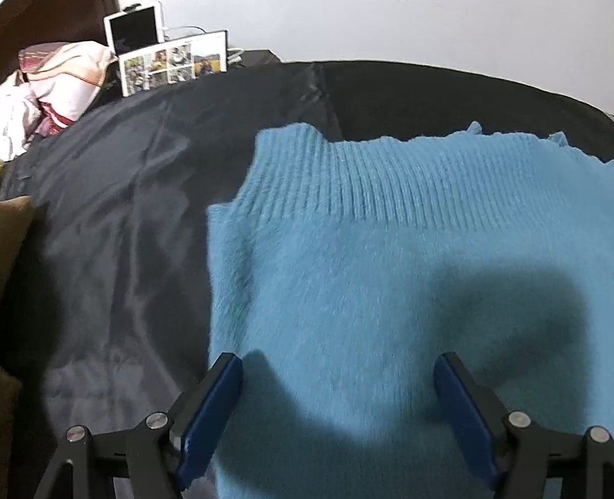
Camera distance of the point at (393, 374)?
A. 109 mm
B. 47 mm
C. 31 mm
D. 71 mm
A.
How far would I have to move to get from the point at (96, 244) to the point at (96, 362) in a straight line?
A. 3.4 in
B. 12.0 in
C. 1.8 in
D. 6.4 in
A.
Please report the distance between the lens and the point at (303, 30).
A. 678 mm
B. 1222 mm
A.
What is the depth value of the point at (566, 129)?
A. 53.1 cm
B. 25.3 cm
B.
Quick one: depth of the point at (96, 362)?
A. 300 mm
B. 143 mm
B.
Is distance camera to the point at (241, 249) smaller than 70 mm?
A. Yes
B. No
B.
